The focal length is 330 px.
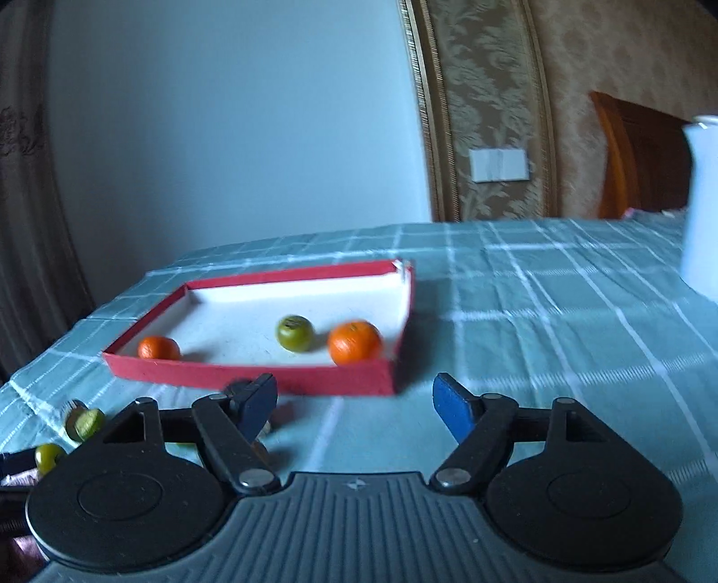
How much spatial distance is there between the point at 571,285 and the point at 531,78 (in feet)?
2.523

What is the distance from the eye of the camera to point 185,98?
76.8cm

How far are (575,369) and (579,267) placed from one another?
23.0 centimetres

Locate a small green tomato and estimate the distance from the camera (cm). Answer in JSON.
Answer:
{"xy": [294, 333], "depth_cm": 29.7}

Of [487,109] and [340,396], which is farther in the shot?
[487,109]

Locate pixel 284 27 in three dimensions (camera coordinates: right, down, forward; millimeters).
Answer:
(-199, -768, 702)

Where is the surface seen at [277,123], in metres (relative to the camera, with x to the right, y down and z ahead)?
(-0.214, -0.486, 0.822)

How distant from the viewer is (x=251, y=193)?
0.897m

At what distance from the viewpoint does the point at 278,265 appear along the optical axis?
1.843ft

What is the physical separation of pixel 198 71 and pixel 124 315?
2.444ft

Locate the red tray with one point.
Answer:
(251, 371)

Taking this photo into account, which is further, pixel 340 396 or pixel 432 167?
pixel 432 167

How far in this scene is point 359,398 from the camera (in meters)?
0.243

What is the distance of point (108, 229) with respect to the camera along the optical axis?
2.927 feet

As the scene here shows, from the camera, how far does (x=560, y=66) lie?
0.731 m

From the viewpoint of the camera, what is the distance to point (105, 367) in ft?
1.080

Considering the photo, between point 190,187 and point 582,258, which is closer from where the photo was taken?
point 582,258

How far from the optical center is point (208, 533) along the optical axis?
3.9 cm

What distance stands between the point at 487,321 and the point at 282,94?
32.50 inches
